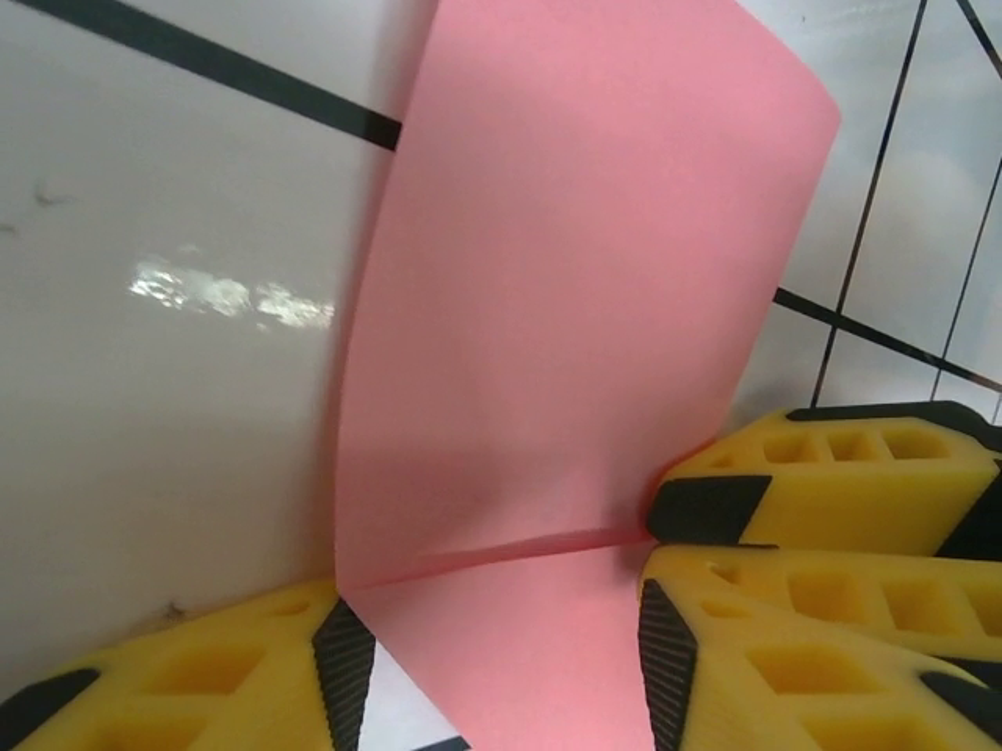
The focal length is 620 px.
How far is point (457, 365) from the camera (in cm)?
9.4
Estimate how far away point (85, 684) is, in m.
0.06
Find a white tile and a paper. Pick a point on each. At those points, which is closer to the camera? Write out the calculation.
White tile: pixel (944, 149), depth: about 19.6 cm
Paper: pixel (606, 165), depth: about 10.4 cm
Depths: 10.4 < 19.6
Closer: paper
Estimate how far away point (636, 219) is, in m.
0.11
